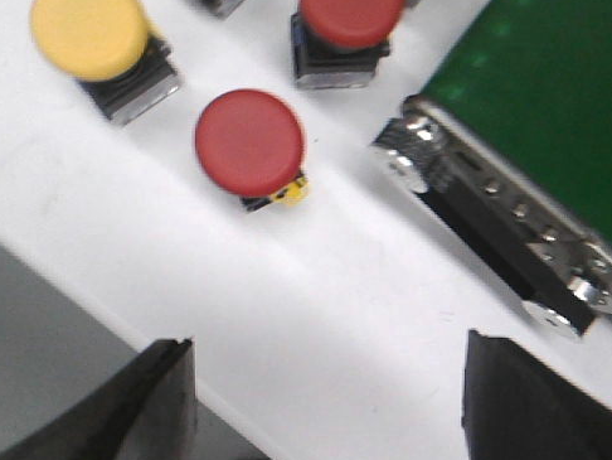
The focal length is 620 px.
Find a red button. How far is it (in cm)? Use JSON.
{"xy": [351, 0], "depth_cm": 21.9}
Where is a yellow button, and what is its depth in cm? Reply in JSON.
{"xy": [90, 22], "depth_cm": 20.8}
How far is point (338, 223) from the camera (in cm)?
29.0
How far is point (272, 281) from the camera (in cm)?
28.5
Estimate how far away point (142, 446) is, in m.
0.090
